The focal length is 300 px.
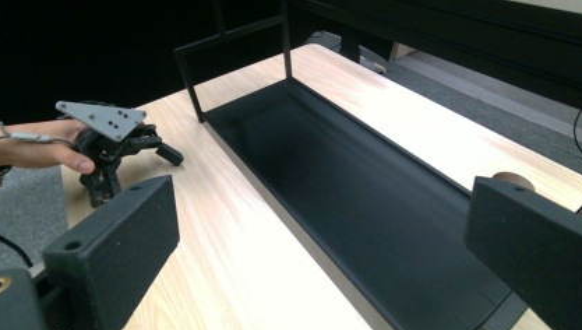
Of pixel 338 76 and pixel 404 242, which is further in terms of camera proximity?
pixel 338 76

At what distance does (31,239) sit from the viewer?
1.12 m

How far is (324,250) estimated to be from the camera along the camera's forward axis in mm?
315

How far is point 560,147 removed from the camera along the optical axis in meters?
1.36

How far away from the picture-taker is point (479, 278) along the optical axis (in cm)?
29.2

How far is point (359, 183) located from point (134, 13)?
128.2 cm

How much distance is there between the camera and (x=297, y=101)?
1.743 feet

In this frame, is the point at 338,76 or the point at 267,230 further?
the point at 338,76

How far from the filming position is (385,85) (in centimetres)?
58.7

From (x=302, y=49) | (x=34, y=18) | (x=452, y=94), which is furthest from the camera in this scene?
(x=452, y=94)

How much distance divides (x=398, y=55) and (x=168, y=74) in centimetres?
140.5

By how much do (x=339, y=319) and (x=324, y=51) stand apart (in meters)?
0.60

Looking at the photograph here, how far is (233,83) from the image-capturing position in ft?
2.03

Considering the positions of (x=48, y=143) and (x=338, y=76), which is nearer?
(x=48, y=143)

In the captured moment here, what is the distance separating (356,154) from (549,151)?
1.40 meters

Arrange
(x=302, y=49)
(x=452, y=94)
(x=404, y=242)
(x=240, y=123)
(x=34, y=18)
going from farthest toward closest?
(x=452, y=94) → (x=34, y=18) → (x=302, y=49) → (x=240, y=123) → (x=404, y=242)

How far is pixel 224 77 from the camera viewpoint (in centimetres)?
63.8

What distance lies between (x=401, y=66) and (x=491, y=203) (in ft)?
6.87

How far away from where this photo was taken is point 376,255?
31.3 cm

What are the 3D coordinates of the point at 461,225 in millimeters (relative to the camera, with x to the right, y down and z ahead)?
(191, 68, 337)

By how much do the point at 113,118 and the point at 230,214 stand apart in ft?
0.57

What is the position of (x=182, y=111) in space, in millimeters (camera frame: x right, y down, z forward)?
(-197, -97, 549)

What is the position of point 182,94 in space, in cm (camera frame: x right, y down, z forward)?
(-21.2, -13.7, 59.0)
